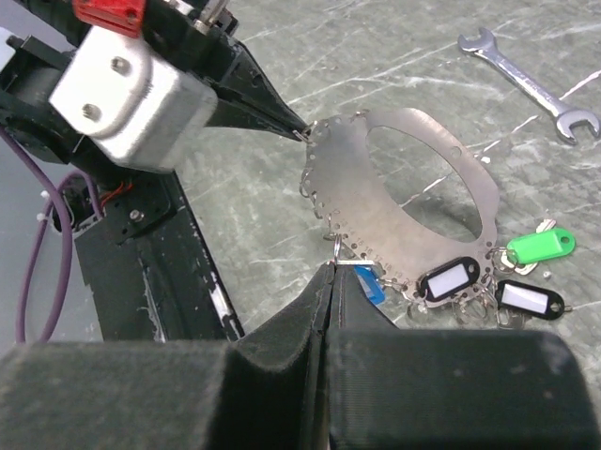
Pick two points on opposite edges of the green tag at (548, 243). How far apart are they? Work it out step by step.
Actual span ~ 4.8 cm
Edge pixels: (509, 253), (574, 238)
Span in pixels = sqrt((574 - 509)**2 + (253 - 238)**2) = 67 px
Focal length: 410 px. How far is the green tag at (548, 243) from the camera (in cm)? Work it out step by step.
Depth = focal length * actual span / span in pixels = 410 * 4.8 / 67 = 29.4 cm
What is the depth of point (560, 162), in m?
0.335
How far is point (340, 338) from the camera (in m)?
0.035
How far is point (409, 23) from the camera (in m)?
0.454
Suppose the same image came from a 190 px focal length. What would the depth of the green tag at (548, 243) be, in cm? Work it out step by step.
Depth = focal length * actual span / span in pixels = 190 * 4.8 / 67 = 13.6 cm
